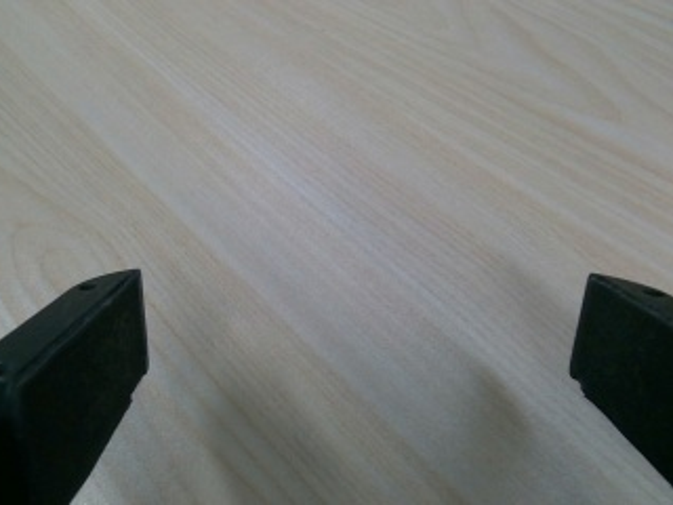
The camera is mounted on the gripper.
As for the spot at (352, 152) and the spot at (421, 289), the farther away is the spot at (352, 152).
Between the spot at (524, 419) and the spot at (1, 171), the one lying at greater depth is the spot at (1, 171).
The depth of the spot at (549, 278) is thirteen centimetres.
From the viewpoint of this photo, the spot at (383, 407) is eleven centimetres away.
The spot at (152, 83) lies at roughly sixteen centimetres from the camera.
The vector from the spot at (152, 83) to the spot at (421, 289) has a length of twelve centimetres.
